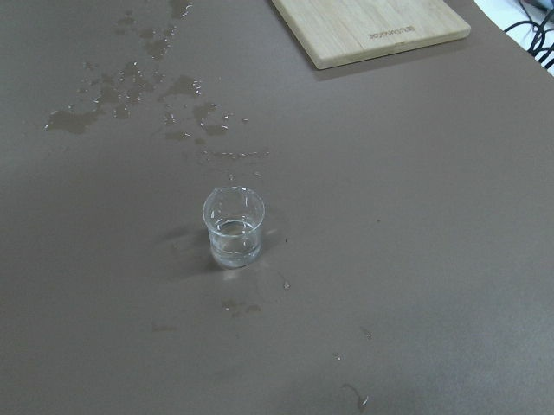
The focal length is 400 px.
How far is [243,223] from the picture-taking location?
37.9 cm

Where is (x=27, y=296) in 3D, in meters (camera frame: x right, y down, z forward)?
(-0.210, 0.076, 0.334)

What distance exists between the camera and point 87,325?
32.5 centimetres

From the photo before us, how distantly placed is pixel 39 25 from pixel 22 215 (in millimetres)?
309

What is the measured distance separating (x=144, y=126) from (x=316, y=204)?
0.212 metres

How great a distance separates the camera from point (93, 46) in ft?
1.701

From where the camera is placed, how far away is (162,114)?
1.507 feet

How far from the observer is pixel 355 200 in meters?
0.410

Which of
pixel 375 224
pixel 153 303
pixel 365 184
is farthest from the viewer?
pixel 365 184

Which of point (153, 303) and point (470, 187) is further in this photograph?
point (470, 187)

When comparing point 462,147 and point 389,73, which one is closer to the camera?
point 462,147

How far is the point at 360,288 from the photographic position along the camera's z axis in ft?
1.175

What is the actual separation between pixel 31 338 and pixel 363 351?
26.6 centimetres

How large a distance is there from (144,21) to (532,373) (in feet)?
1.980

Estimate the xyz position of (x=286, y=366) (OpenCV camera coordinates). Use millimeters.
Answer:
(7, 127, 318)

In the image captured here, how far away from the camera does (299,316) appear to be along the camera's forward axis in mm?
340

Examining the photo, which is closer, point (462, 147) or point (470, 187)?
point (470, 187)

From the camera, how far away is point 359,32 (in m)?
0.541

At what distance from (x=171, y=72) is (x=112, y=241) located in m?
0.242

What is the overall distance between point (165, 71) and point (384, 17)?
313 millimetres

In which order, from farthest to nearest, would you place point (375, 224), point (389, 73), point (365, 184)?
1. point (389, 73)
2. point (365, 184)
3. point (375, 224)

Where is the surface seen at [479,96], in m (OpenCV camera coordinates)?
(0.258, -0.140, 0.510)

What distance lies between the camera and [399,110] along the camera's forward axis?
19.17 inches
